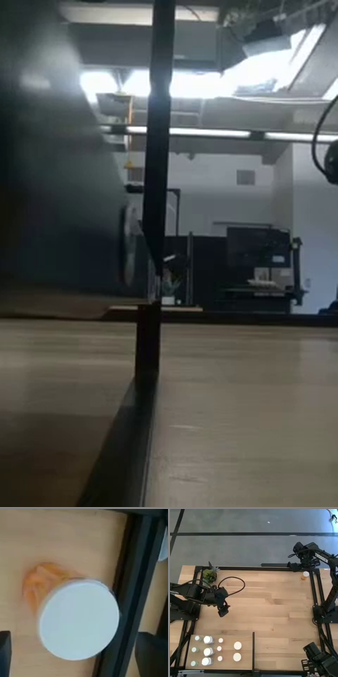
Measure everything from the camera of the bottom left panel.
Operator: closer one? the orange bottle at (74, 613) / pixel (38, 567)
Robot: the orange bottle at (74, 613)
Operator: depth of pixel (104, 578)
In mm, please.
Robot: 216 mm
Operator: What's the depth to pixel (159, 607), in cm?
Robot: 24.8 cm
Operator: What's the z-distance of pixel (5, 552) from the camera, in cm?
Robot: 17.8 cm
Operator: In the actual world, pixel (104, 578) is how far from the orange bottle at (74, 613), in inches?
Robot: 3.2 in
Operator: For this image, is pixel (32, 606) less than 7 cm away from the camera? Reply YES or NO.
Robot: NO
